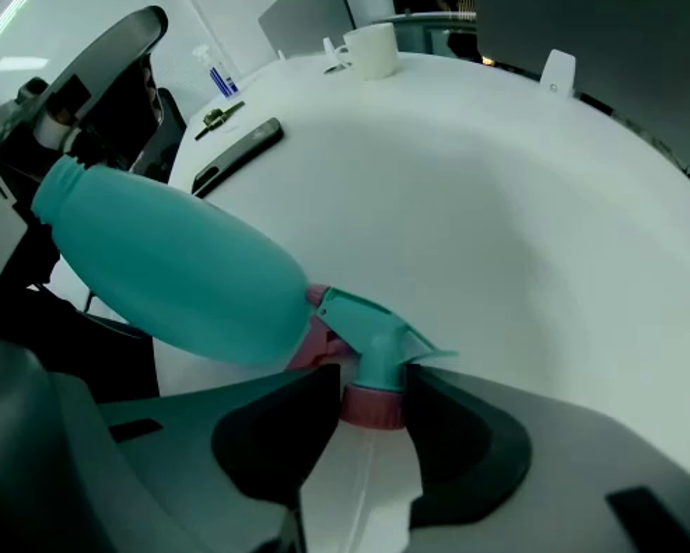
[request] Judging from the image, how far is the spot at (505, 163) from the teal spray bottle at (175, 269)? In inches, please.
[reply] It's about 9 in.
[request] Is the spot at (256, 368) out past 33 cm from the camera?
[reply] no
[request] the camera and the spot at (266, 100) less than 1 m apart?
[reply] yes
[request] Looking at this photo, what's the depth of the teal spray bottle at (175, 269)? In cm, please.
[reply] I'd say 8 cm.
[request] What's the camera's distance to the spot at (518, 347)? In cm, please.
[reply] I'd estimate 9 cm.
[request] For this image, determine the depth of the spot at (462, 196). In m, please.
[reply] Looks like 0.13 m.
